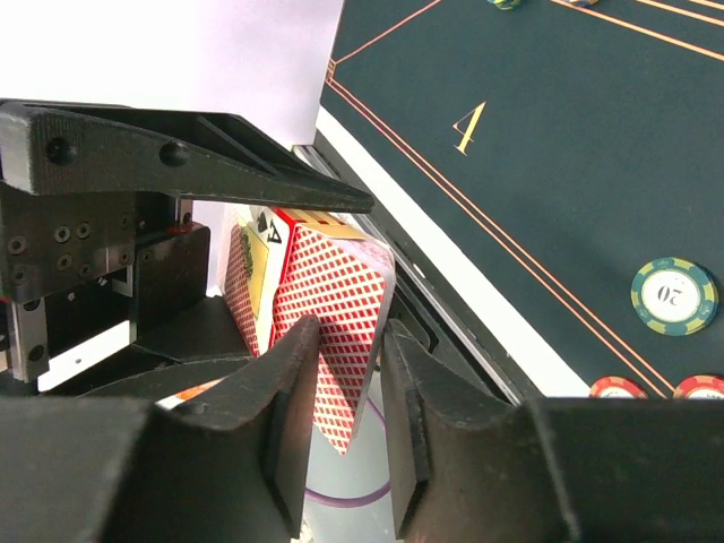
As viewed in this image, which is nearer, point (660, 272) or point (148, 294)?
point (148, 294)

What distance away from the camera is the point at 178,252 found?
201 millimetres

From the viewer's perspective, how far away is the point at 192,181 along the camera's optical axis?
0.494 feet

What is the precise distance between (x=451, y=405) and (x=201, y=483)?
0.142ft

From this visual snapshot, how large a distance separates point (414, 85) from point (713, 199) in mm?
274

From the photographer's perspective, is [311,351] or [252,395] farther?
[311,351]

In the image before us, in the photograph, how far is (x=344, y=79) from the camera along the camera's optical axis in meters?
0.530

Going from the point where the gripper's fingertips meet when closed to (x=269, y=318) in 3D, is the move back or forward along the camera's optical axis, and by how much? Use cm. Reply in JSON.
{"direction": "forward", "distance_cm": 2.3}

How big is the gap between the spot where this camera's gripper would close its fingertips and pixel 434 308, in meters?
0.288

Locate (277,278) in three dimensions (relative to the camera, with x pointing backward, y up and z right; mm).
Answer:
(-165, -3, -30)

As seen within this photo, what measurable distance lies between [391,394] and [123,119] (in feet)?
0.415

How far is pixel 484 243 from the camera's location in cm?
36.1

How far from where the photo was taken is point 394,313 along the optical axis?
46.0 centimetres

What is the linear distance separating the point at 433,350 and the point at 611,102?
251 millimetres

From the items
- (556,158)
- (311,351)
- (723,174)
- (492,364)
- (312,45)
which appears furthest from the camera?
(312,45)

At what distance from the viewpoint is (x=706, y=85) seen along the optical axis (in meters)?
0.225

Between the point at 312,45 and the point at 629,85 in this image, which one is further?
the point at 312,45

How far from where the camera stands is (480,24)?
348 mm

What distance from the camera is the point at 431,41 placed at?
396mm

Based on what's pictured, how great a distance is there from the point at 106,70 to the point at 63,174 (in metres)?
0.469

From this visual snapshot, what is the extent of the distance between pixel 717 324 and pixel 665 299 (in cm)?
2.6

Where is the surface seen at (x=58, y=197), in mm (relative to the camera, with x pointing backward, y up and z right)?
(-139, 23, -95)

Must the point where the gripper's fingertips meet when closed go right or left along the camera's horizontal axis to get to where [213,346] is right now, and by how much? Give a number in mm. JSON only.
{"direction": "left", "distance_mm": 60}

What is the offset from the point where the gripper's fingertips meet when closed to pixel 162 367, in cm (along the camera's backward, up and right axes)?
(-2.6, -2.0, -7.5)

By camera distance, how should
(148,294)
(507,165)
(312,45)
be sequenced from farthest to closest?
(312,45) → (507,165) → (148,294)

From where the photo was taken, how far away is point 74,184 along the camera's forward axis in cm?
12.6

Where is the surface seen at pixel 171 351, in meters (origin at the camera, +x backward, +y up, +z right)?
(-0.183, -0.034, -0.078)
